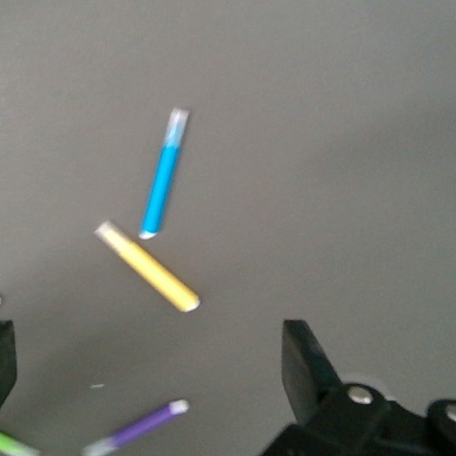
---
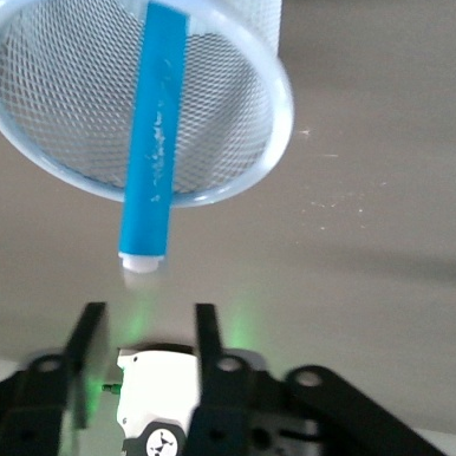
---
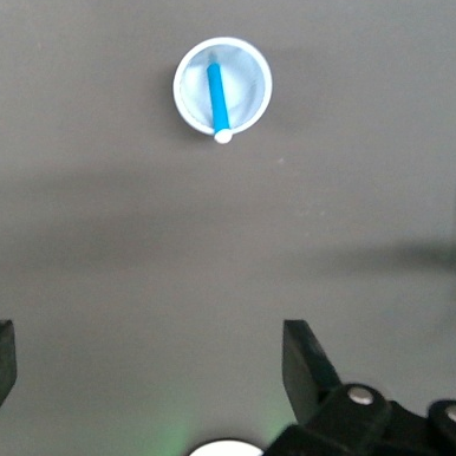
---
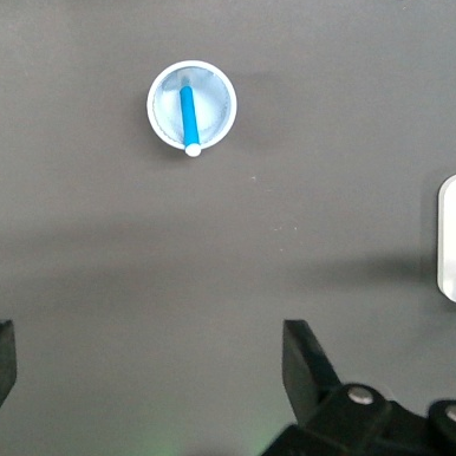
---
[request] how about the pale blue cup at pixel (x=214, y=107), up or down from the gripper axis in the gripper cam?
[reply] up
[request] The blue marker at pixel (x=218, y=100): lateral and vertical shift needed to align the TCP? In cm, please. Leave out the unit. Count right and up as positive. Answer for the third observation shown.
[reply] (6.0, 9.9)
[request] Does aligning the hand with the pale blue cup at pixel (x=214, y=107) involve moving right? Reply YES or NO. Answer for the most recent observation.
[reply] YES
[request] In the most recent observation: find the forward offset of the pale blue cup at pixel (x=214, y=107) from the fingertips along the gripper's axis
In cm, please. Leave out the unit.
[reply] 39.5
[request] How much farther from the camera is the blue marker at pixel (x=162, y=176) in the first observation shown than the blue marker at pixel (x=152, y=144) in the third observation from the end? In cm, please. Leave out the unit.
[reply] 30.8
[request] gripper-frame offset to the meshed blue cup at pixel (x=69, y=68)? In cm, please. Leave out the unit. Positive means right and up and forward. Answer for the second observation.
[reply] (-2.5, 9.8, 1.1)
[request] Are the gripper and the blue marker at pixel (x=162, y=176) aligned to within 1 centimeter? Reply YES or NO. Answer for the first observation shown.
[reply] NO
